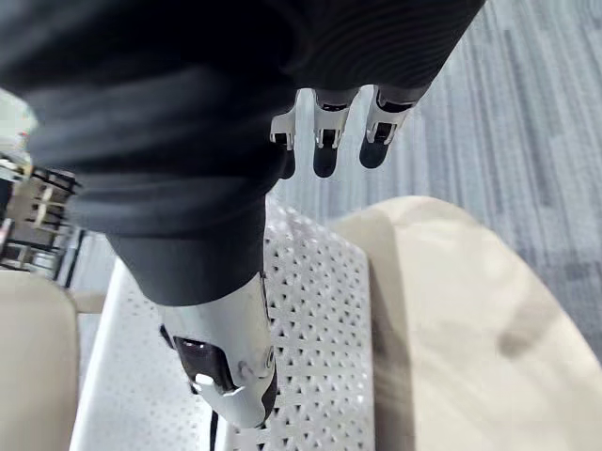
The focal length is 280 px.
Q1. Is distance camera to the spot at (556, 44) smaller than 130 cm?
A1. Yep

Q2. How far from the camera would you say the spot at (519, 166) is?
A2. Approximately 54.3 cm

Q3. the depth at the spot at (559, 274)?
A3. Approximately 45.9 cm

